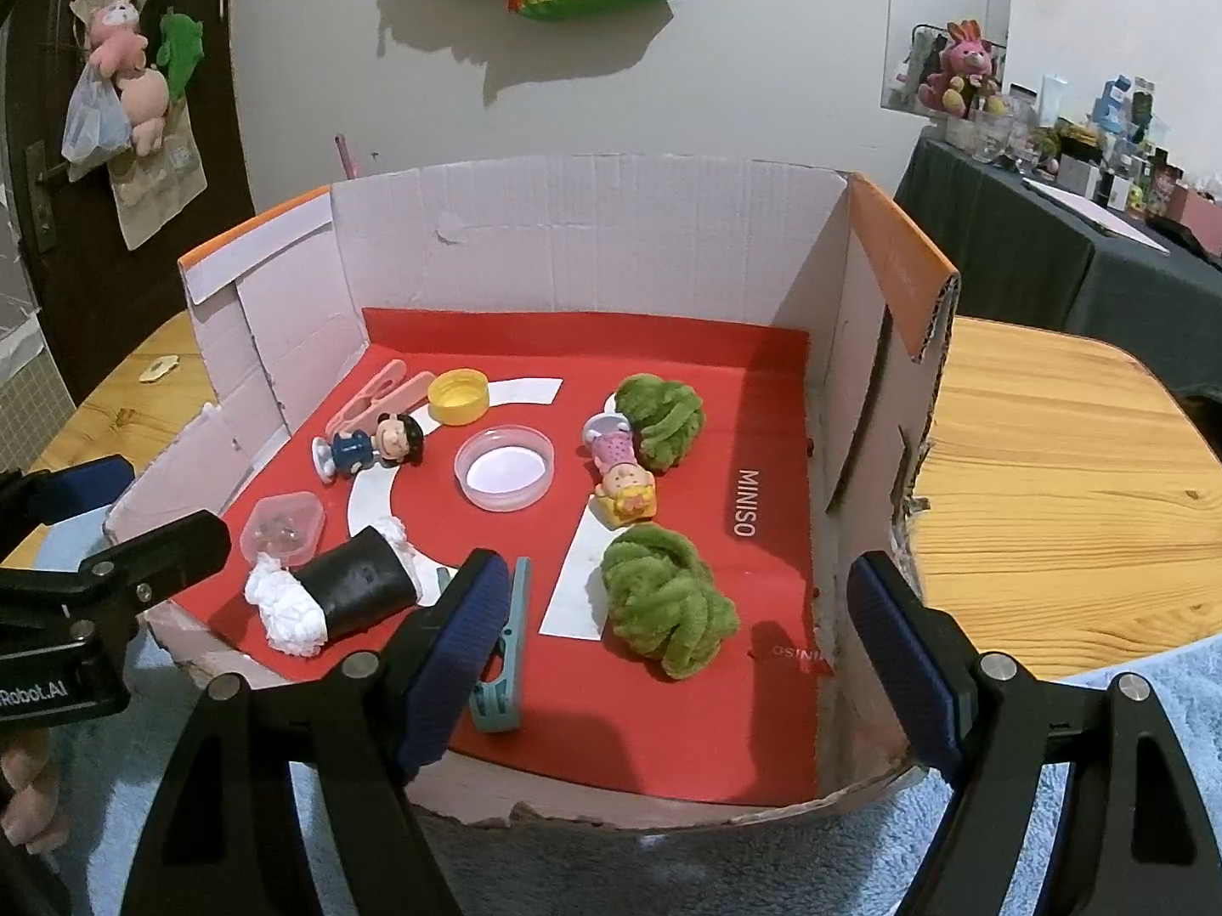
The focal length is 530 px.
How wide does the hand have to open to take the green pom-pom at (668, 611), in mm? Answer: 30 mm
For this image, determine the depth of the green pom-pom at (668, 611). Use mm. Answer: 123 mm
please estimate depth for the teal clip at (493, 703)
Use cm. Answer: 11.8 cm
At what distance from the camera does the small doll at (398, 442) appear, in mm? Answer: 195 mm
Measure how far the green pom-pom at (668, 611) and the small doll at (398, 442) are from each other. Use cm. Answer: 13.8 cm
